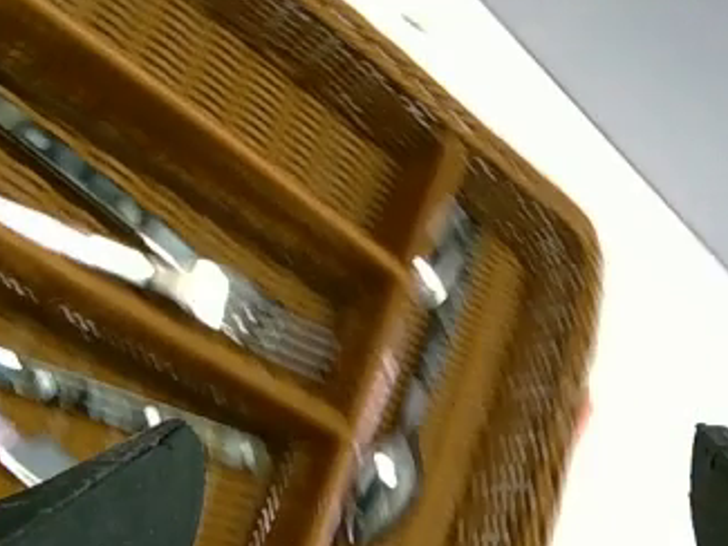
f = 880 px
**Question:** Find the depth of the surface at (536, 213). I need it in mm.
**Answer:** 505 millimetres.

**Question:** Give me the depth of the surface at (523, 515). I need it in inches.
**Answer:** 17.4 inches.

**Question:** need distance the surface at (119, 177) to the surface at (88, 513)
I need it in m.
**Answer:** 0.319 metres.

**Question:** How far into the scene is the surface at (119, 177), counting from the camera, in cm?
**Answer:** 41.3 centimetres.

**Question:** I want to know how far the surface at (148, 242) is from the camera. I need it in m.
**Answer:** 0.403 metres.

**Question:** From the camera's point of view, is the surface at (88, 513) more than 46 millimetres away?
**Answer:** Yep.

